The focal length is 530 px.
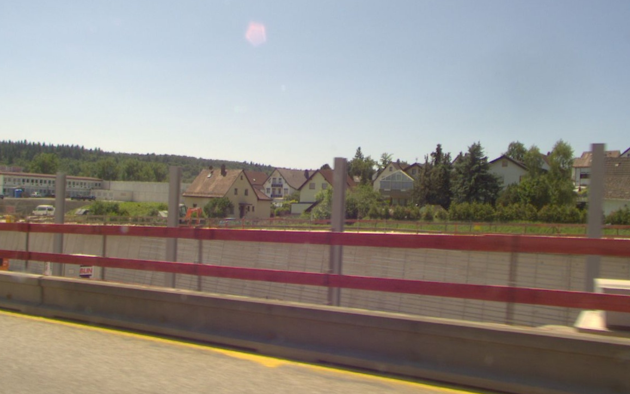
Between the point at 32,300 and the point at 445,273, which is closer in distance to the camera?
the point at 32,300

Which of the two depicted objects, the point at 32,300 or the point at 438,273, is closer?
the point at 32,300

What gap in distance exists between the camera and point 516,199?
63.1 metres

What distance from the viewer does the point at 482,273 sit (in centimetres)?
3110

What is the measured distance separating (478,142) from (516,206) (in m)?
22.3

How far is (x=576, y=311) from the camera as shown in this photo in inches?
1119

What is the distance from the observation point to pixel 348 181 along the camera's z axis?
12.0 meters

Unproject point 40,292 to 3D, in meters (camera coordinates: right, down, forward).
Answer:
(-3.80, 1.26, 7.22)

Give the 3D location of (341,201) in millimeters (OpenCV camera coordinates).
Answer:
(578, 98, 11863)

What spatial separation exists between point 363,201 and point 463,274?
1269 inches

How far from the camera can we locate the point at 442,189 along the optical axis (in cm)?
7720

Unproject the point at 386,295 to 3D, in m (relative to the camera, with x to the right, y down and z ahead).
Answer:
(4.43, 5.83, 33.45)

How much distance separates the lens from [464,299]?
1230 inches

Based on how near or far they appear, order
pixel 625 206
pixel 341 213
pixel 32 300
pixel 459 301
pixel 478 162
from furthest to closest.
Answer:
pixel 478 162
pixel 625 206
pixel 459 301
pixel 341 213
pixel 32 300

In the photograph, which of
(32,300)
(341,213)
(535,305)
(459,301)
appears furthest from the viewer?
(459,301)

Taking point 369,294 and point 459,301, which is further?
point 369,294

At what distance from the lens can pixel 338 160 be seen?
39.0 ft

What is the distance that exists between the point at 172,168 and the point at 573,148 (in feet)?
210

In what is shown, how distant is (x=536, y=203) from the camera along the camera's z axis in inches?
2451

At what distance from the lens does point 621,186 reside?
5876 centimetres

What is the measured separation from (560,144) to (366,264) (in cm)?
4438

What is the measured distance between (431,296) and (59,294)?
1084 inches

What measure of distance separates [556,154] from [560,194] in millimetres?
5070
